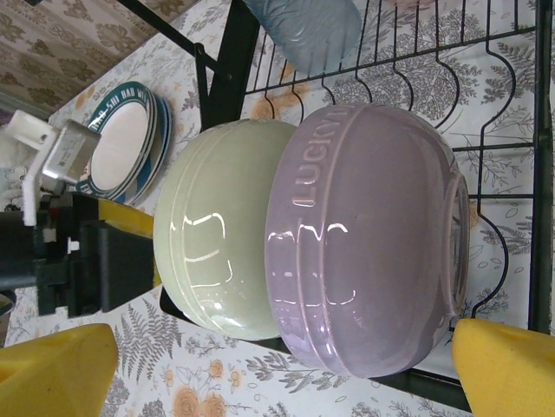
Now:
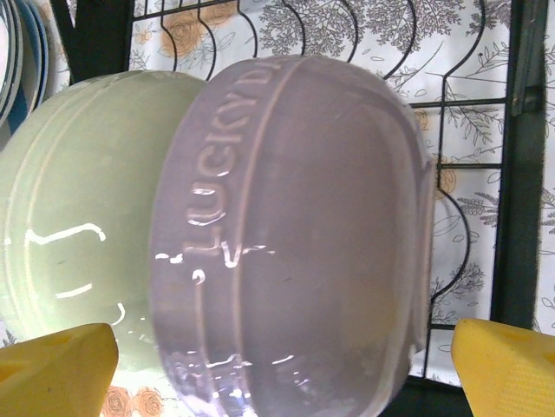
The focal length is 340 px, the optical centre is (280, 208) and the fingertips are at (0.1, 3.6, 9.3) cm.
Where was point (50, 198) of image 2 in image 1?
[198, 196]
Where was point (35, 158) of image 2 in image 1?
[188, 174]
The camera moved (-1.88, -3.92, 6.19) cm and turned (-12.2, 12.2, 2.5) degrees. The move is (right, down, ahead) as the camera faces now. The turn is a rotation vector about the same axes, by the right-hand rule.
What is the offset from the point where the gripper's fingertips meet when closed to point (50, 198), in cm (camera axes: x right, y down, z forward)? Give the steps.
Match in image 1: (198, 196)
Lens distortion: small
With the camera's turn undone = (198, 196) rotated by (12.2, -12.2, -2.5) degrees = (109, 123)
Shift in y = 123 - 198 = -75 px
Pixels from centre = 123 - 208 = -85 px
Depth = (focal length × move down - pixels from centre × move ahead) / shift = (340 × (-3.92) - (-85) × 6.19) / (-75) = (-1332.8 - (-526.15)) / (-75) = -806.65 / (-75) = 10.8 cm
Right of the camera = (x - centre x) × depth / focal length = (50 - 280) × 10.8 / 340 = -7.3 cm
Down from the camera = (y - centre y) × depth / focal length = (198 - 208) × 10.8 / 340 = -0.3 cm
From the fingertips = (right, down, depth) - fingertips = (-7.3, -0.3, 10.8) - (0.1, 3.6, 9.3) = (-7.4, -3.9, 1.5) cm
Between the fingers? no
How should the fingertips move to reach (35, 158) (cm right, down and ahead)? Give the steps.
Match in image 1: (188, 174)
Lens distortion: small
With the camera's turn undone = (188, 174) rotated by (12.2, -12.2, -2.5) degrees = (94, 98)
Shift in y = 98 - 158 = -60 px
Pixels from centre = 98 - 208 = -110 px
Depth = (focal length × move down - pixels from centre × move ahead) / shift = (340 × (-3.92) - (-110) × 6.19) / (-60) = (-1332.8 - (-680.9)) / (-60) = -651.9 / (-60) = 10.9 cm
Right of the camera = (x - centre x) × depth / focal length = (35 - 280) × 10.9 / 340 = -7.9 cm
Down from the camera = (y - centre y) × depth / focal length = (158 - 208) × 10.9 / 340 = -1.6 cm
From the fingertips = (right, down, depth) - fingertips = (-7.9, -1.6, 10.9) - (0.1, 3.6, 9.3) = (-8.0, -5.2, 1.6) cm
Between the fingers? no
